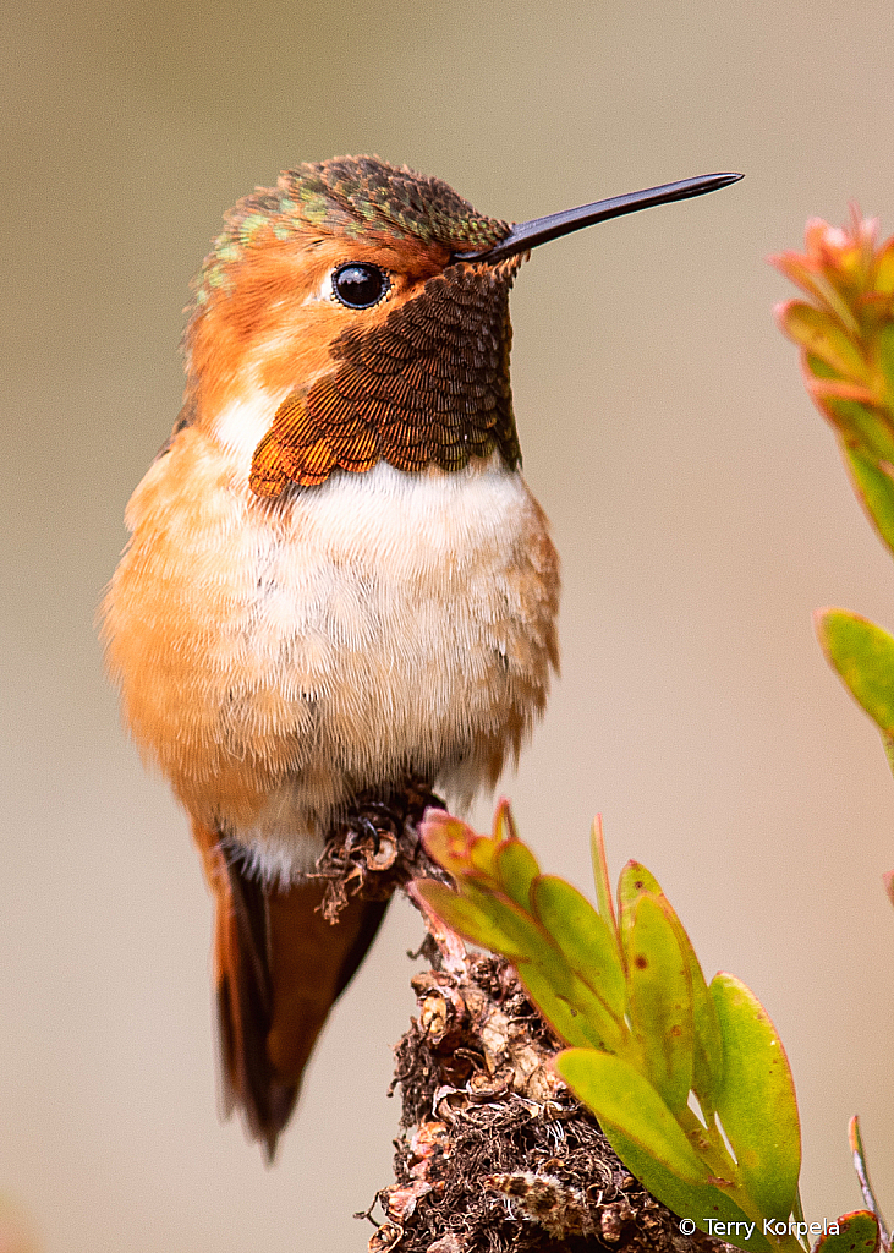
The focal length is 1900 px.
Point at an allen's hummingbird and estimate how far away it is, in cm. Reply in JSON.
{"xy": [336, 563], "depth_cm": 11.9}
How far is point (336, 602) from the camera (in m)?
0.118
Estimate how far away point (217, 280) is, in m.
0.128
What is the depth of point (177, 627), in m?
0.121
